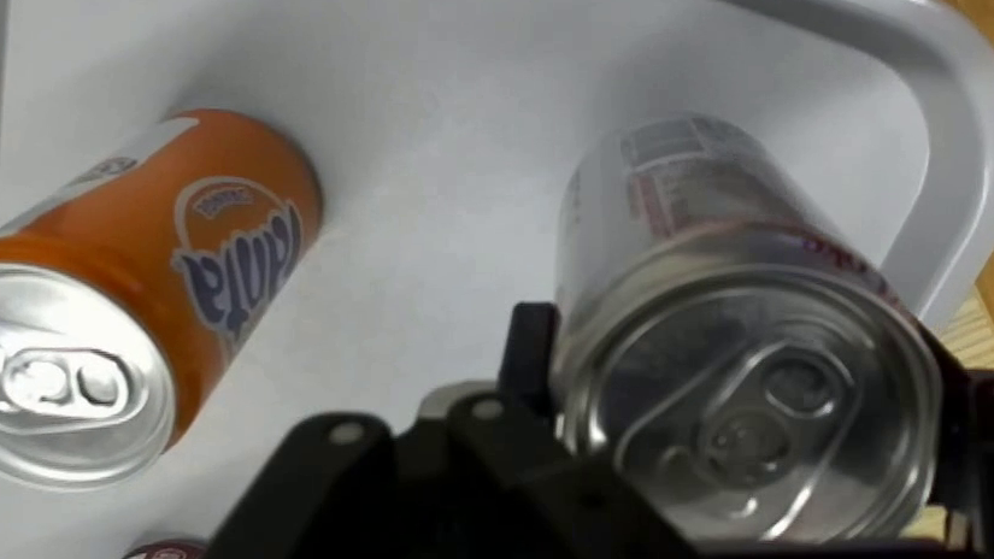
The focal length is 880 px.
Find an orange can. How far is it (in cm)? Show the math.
Position in the image: (86, 318)
Edges: (23, 213), (221, 375)
Size in the image = sqrt((221 - 23)^2 + (375 - 213)^2) = 256 px
Physical size: about 5.1 cm
Distance from the camera = focal length * physical size / size in the image = 880 * 5.1 / 256 = 17.5 cm
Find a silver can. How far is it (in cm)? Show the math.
Position in the image: (745, 375)
Edges: (563, 326), (919, 330)
Size in the image = sqrt((919 - 563)^2 + (330 - 326)^2) = 356 px
Physical size: about 5.3 cm
Distance from the camera = focal length * physical size / size in the image = 880 * 5.3 / 356 = 13.1 cm
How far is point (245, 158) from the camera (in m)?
0.235
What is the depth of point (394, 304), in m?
0.284
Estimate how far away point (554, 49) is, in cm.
24.8
